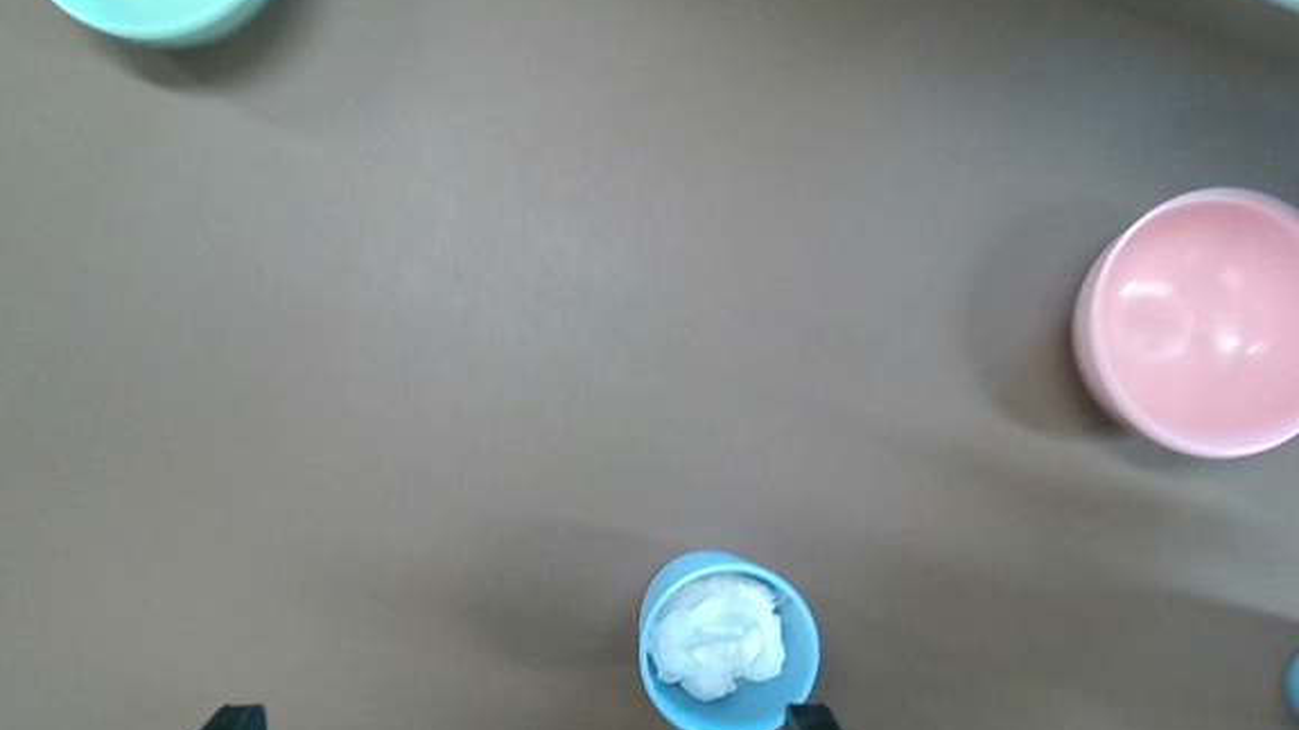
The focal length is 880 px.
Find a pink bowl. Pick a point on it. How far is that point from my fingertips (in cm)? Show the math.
Where the fingertips would meet: pixel (528, 723), depth ≈ 16.4 cm
Pink bowl: pixel (1187, 319), depth ≈ 48.3 cm
Forward = object depth − fingertip depth = 48.3 − 16.4 = 31.9 cm
Right of the fingertips ≈ 34.7 cm
Down from the fingertips ≈ -10.2 cm
Total distance = √(forward² + right² + down²) = √(31.9² + 34.7² + (-10.2)²) = 48.2 cm
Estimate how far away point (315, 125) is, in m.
0.487
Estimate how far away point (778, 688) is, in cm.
41.6
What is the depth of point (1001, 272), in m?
0.491
